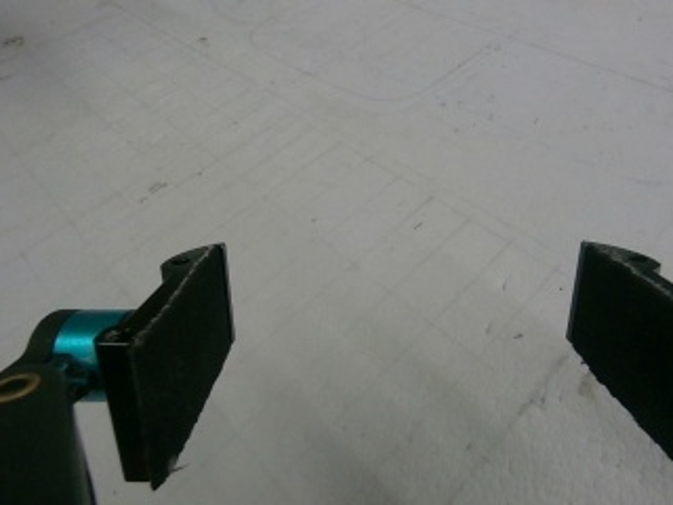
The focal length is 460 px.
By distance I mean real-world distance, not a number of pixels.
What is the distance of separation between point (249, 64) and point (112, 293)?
0.170 meters

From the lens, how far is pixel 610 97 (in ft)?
0.741

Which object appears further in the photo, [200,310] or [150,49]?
[150,49]

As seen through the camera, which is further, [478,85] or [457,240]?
[478,85]

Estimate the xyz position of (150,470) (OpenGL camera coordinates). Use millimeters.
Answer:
(-28, -33, -69)

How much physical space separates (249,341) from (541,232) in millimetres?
122

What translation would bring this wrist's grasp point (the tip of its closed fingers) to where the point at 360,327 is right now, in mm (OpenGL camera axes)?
(-4, -18, -53)

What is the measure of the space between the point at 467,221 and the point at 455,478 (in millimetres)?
99

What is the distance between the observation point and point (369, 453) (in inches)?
5.43

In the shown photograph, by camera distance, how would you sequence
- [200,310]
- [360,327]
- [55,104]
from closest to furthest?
[200,310] < [360,327] < [55,104]

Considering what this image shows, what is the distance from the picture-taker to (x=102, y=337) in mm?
67

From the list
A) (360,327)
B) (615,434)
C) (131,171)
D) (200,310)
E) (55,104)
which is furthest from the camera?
(55,104)

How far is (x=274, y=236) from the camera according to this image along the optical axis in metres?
0.196

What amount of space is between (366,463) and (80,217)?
0.172 meters

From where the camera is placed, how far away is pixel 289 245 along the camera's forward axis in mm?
192

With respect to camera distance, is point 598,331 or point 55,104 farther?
point 55,104

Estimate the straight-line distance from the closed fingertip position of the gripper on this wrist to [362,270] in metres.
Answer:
0.068

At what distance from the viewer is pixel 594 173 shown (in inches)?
7.74

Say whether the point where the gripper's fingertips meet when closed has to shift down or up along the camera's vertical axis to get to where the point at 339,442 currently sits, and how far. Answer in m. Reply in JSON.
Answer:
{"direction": "down", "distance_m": 0.050}

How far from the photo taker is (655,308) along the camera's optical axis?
0.074 m

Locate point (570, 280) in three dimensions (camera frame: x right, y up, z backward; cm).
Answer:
(8.7, -1.1, -16.6)

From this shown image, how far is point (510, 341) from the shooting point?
6.06 inches

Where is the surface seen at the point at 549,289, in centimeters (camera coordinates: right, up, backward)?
(7.8, -1.4, -16.4)

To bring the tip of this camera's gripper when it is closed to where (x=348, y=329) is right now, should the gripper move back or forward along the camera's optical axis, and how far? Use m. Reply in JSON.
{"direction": "forward", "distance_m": 0.053}

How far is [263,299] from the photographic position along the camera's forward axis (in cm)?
17.7

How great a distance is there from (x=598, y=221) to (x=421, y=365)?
9.6cm

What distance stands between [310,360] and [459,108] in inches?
6.04
